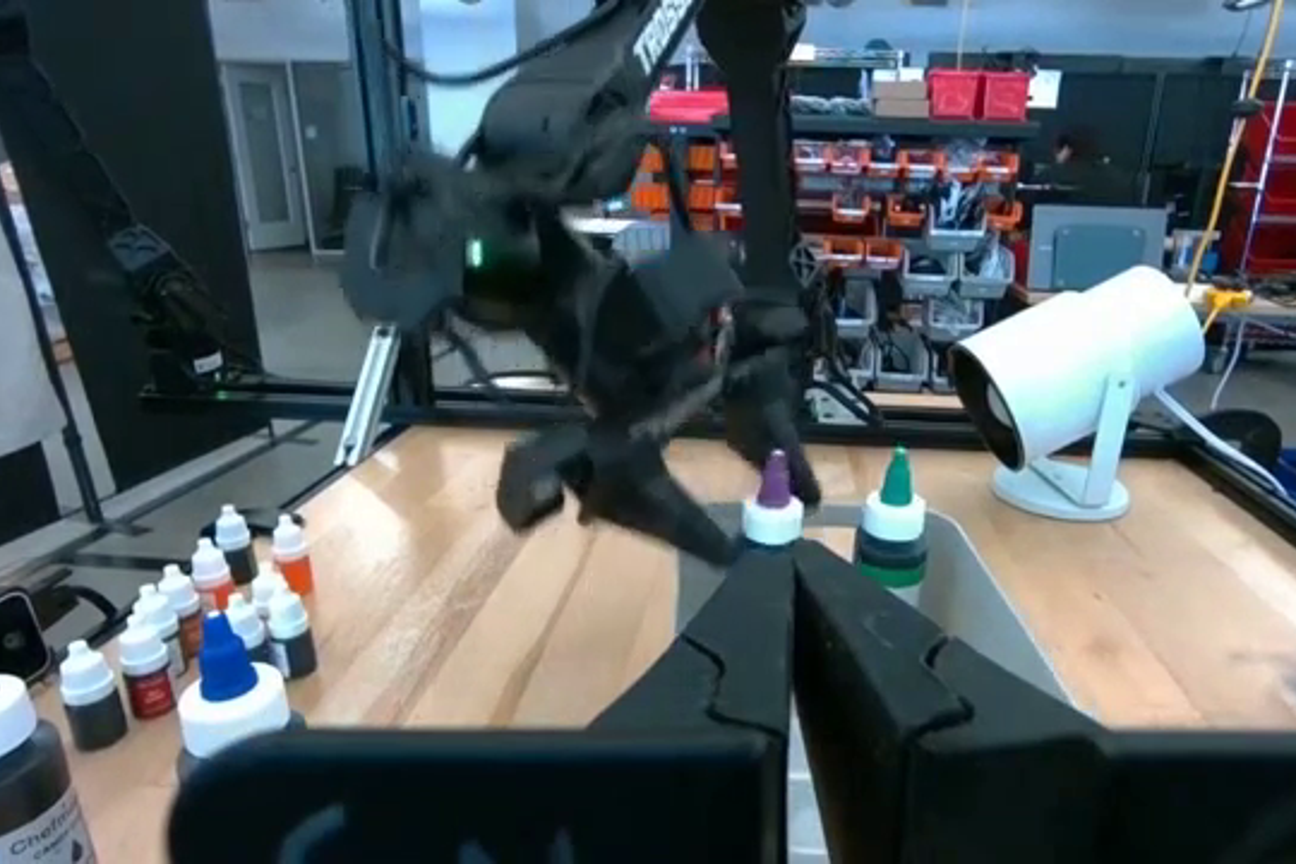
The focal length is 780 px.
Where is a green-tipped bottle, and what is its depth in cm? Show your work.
Location: (891, 531)
Opposite edges: (862, 525), (925, 525)
Size in the image = 925 - 862 = 63 px
Real size ~ 2.8 cm
Depth = focal length * real size / size in the image = 780 * 2.8 / 63 = 34.7 cm
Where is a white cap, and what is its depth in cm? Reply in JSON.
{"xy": [258, 704], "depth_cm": 23.1}
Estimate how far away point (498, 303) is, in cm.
34.3
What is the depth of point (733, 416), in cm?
40.4
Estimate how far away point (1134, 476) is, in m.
0.67
